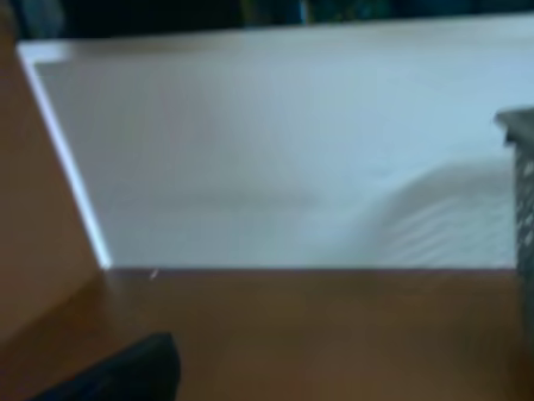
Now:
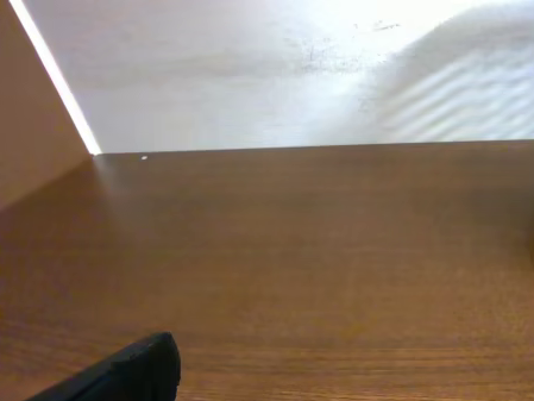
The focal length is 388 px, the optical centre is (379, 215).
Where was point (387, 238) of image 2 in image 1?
[380, 379]
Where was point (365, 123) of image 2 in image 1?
[361, 248]
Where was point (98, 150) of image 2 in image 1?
[110, 263]
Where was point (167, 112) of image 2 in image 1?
[179, 232]
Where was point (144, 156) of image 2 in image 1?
[155, 272]
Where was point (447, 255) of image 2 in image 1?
[435, 400]
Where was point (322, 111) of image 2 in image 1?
[322, 237]
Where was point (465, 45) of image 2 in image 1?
[450, 189]
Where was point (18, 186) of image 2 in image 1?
[33, 306]
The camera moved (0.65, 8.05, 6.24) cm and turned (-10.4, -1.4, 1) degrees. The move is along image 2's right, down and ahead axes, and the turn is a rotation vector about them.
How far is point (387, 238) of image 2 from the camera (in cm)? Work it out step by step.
In image 1: (380, 379)
Lens distortion: small
Without the rotation = (380, 379) rotated by (10.4, 1.4, -1) degrees = (391, 301)
Shift in y = 301 - 238 = 63 px
Pixels from centre = 301 - 215 = 86 px
Depth = (focal length * move down - pixels from centre * move ahead) / shift = (388 * 8.05 - 86 * 6.24) / 63 = (3123.4 - 536.64) / 63 = 2586.76 / 63 = 41.1 cm
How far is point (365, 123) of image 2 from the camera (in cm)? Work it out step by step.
In image 1: (361, 248)
Lens distortion: small
Without the rotation = (361, 248) rotated by (10.4, 1.4, -1) degrees = (370, 178)
Shift in y = 178 - 123 = 55 px
Pixels from centre = 178 - 215 = -37 px
Depth = (focal length * move down - pixels from centre * move ahead) / shift = (388 * 8.05 - (-37) * 6.24) / 55 = (3123.4 - (-230.88)) / 55 = 3354.28 / 55 = 61.0 cm
